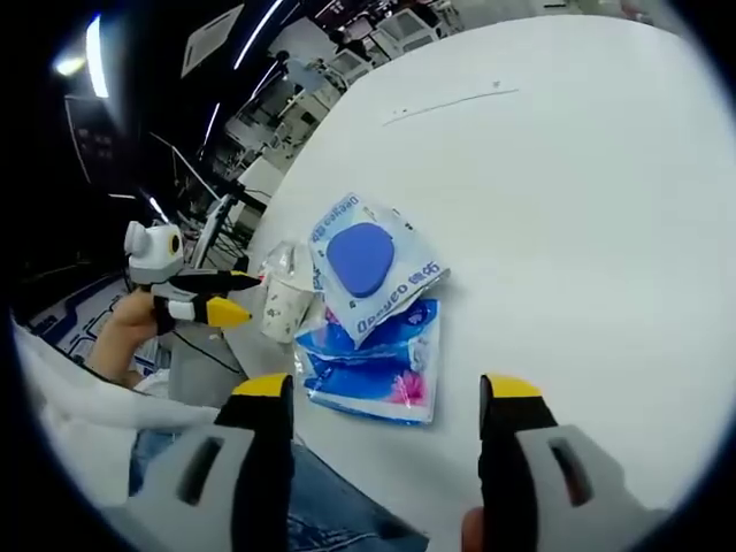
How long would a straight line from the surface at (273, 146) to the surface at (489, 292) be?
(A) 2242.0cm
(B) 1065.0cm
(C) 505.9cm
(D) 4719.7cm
(C) 505.9cm
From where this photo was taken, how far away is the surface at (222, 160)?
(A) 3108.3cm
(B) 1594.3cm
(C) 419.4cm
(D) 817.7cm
(C) 419.4cm
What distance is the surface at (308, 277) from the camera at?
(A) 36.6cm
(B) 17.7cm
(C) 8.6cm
(A) 36.6cm
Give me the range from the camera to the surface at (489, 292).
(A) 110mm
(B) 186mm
(B) 186mm
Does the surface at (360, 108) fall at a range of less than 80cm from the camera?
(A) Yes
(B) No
(A) Yes
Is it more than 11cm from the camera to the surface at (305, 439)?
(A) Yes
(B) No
(A) Yes
